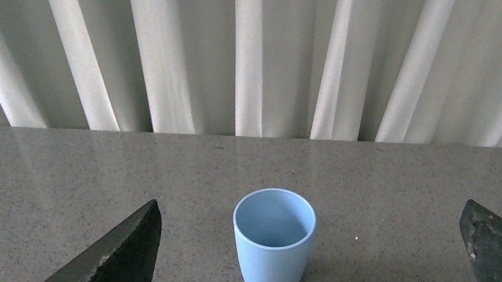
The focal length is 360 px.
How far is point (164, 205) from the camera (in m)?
0.494
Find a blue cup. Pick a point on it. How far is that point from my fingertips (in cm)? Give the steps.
Where the fingertips would meet: pixel (305, 213), depth ≈ 10.2 cm
Blue cup: pixel (275, 220), depth ≈ 38.5 cm
Ahead = object depth - fingertip depth = 38.5 - 10.2 = 28.3 cm
Right of the fingertips ≈ -0.7 cm
Down from the fingertips ≈ 6.7 cm
Total distance = √(ahead² + right² + down²) = √(28.3² + (-0.7)² + 6.7²) = 29.1 cm
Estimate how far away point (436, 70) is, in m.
0.565
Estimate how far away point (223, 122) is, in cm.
66.7
